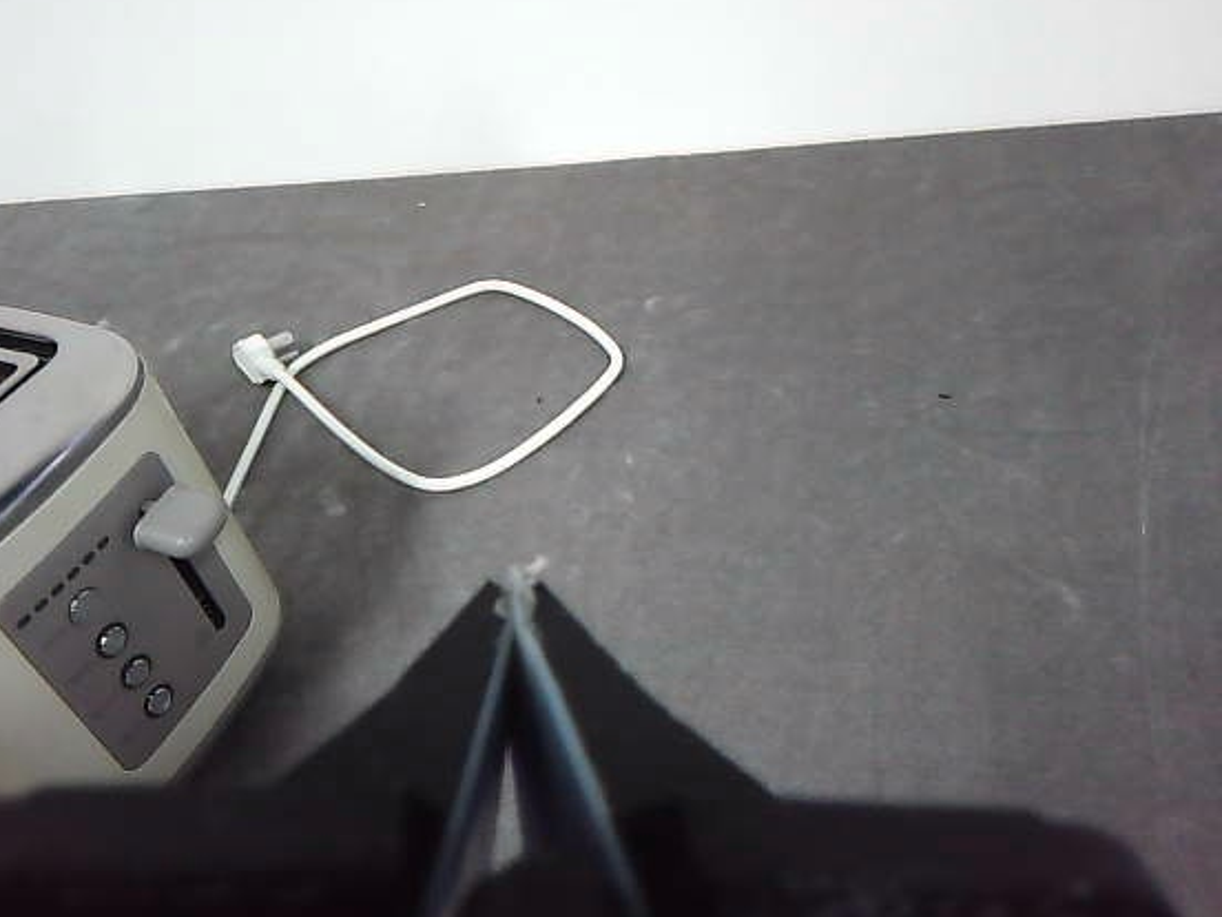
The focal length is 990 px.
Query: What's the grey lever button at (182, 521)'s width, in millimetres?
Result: 31 mm, roughly.
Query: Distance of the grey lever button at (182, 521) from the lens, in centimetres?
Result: About 38.2 cm.
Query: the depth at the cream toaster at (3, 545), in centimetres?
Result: Its depth is about 33.9 cm.
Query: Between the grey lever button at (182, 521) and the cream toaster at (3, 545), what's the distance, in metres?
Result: Straight line: 0.062 m.
